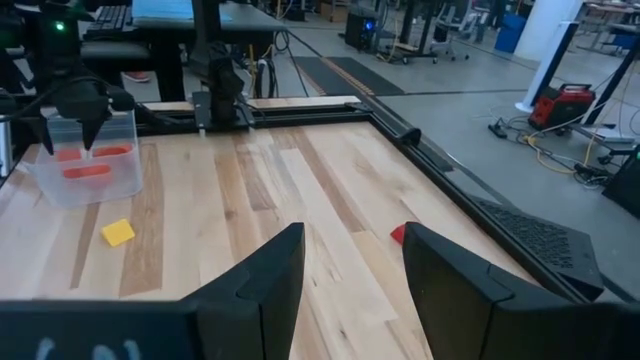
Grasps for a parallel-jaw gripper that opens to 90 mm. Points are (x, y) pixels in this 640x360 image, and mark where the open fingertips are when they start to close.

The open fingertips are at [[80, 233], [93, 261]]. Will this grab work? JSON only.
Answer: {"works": false, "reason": "misses"}

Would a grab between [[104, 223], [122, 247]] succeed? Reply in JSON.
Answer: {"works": true}

